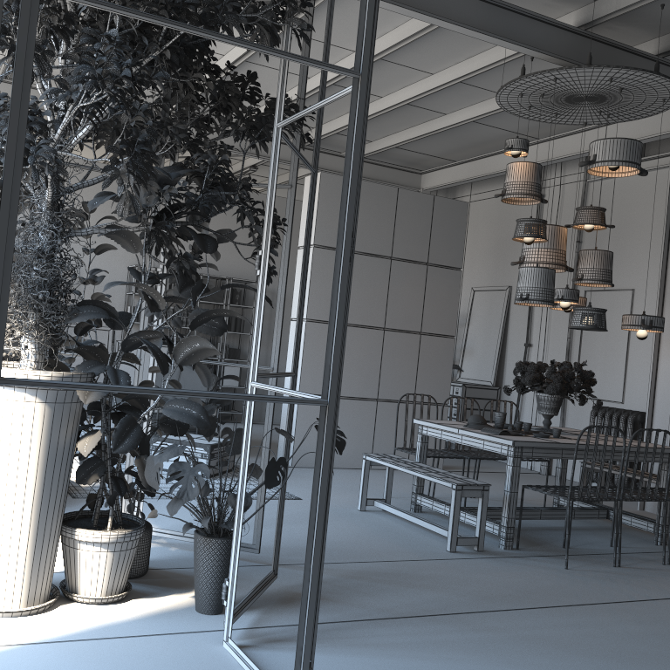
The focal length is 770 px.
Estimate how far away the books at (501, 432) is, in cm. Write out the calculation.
Edge pixels: (482, 428), (522, 435)
Real span ≈ 31.7 cm
Span in pixels = √((522 - 482)² + (435 - 428)²) = 41 px
Depth = focal length × real span / span in pixels = 770 × 31.7 / 41 = 595.3 cm
